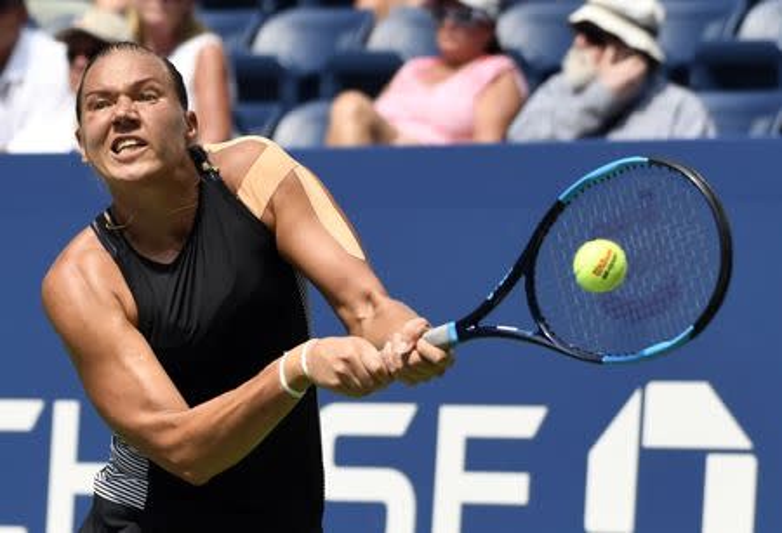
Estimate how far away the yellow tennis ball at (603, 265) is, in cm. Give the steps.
Endpoints: (572, 265), (628, 265)
Physical span: about 10.2 cm
Span in the image = 628 - 572 = 56 px
Focal length: about 3980 px
Distance from the camera = focal length * physical span / span in the image = 3980 * 10.2 / 56 = 724.9 cm
